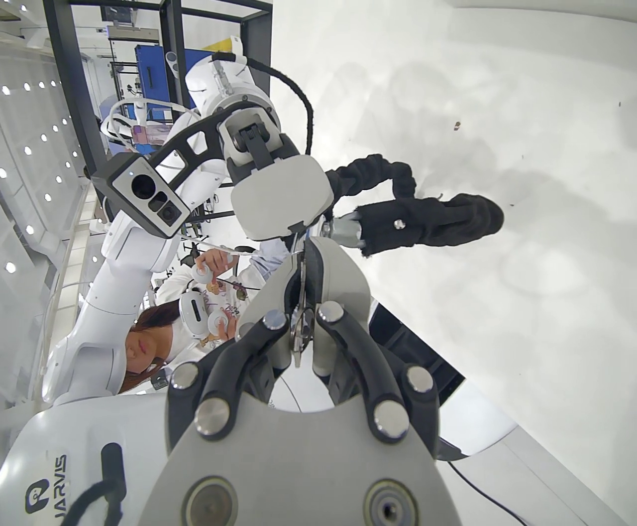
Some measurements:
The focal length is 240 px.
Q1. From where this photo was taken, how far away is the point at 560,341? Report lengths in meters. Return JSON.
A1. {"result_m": 0.225}

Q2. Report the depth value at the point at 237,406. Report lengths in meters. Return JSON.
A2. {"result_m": 0.059}

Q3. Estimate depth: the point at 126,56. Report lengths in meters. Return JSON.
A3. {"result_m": 4.198}

